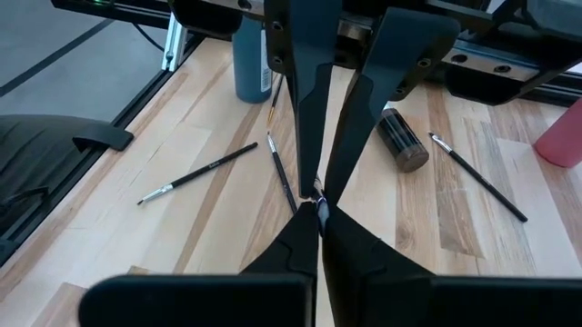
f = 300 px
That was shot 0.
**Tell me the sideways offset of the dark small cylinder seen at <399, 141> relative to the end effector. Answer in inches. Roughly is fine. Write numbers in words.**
Right four inches

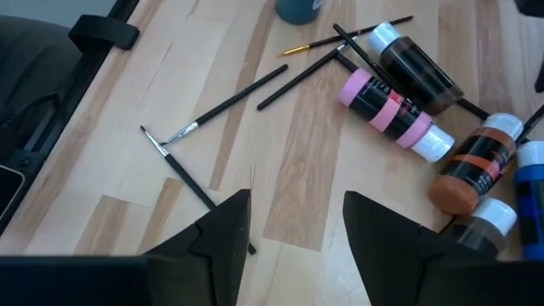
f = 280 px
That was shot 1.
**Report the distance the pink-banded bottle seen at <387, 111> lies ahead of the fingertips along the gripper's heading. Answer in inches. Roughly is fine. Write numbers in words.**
Five inches

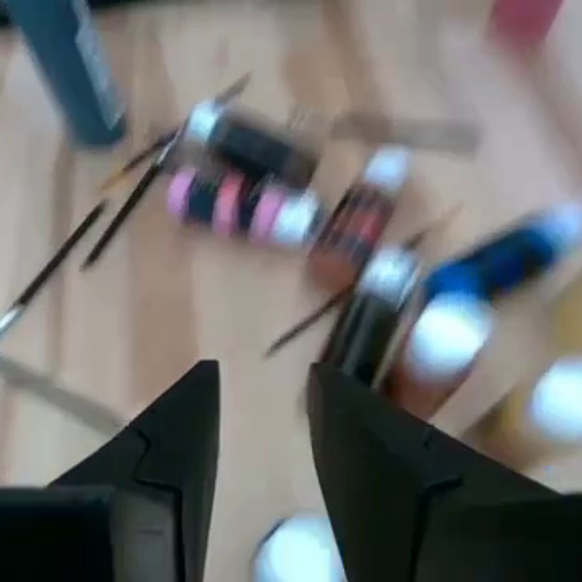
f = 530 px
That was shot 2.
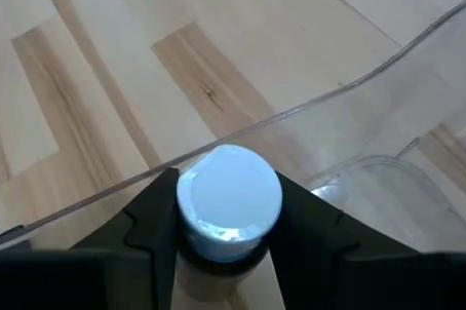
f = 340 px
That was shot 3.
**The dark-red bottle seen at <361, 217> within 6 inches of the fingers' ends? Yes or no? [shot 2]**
No

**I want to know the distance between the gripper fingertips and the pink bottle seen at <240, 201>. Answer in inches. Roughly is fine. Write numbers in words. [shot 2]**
Ten inches

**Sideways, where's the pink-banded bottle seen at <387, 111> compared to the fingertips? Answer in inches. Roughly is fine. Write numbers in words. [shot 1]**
Right three inches

